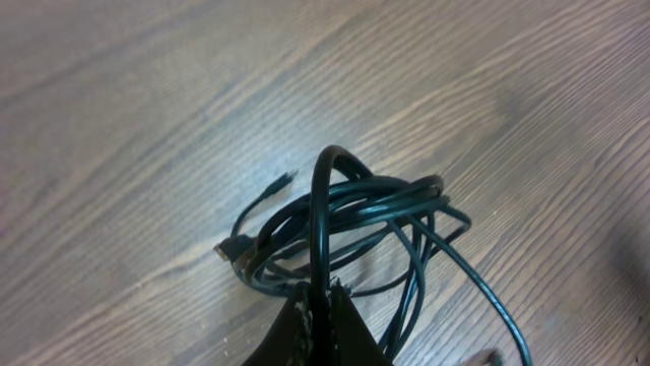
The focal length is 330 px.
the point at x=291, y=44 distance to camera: 0.35 metres
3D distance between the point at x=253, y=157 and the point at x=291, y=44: 0.13 metres
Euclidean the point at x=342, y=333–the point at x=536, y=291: 0.34 metres
